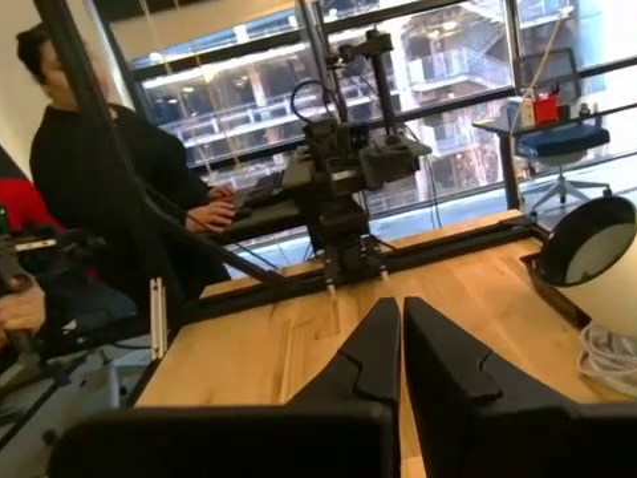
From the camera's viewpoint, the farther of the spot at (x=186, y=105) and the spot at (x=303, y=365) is the spot at (x=186, y=105).
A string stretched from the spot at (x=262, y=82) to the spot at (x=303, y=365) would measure 317 centimeters.
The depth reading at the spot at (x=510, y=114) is 245 centimeters.
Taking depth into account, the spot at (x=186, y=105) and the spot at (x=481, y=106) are 243 centimeters apart.
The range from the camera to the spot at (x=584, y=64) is 338 centimeters.
